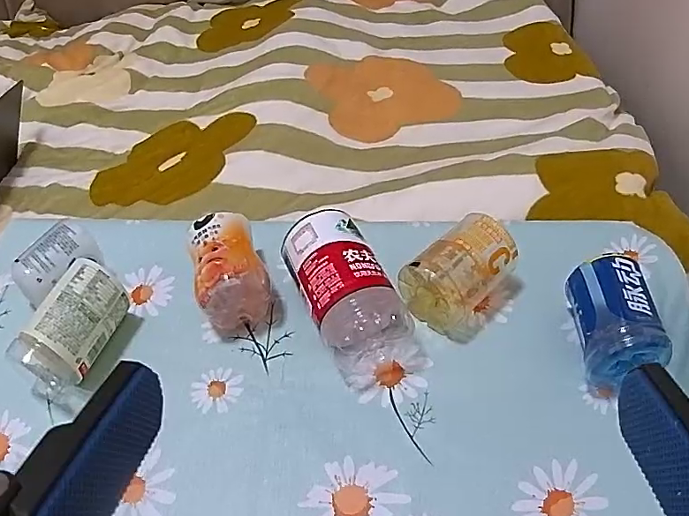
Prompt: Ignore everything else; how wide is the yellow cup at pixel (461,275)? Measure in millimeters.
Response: Best guess: 96 mm.

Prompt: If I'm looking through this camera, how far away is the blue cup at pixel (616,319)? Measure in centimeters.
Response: About 34.6 cm.

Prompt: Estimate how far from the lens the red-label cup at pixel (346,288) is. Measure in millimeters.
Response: The depth is 372 mm.

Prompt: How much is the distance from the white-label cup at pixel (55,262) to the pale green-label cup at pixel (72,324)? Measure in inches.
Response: Around 3.1 in.

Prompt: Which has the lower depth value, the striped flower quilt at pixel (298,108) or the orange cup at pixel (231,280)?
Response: the orange cup

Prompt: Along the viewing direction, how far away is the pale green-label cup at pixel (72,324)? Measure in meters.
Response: It's about 0.354 m away.

